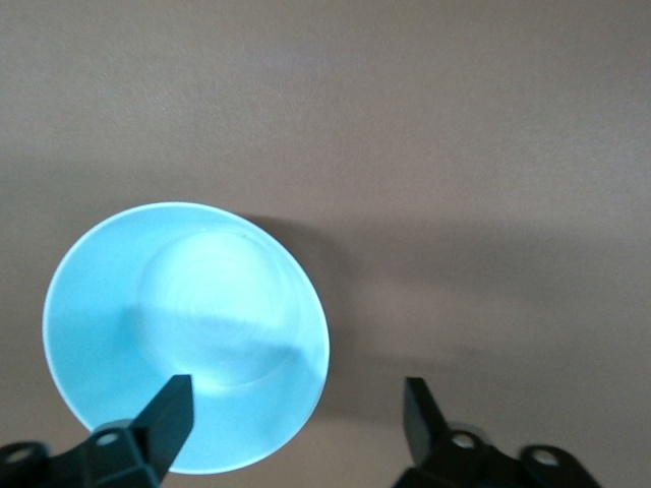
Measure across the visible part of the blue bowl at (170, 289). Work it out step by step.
Real size: about 11.9 cm
Edge pixels: (57, 269), (318, 400)
Size in pixels = sqrt((318 - 57)^2 + (400 - 269)^2) = 292 px
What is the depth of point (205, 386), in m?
0.207
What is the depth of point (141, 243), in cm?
18.3
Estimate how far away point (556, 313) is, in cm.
19.8
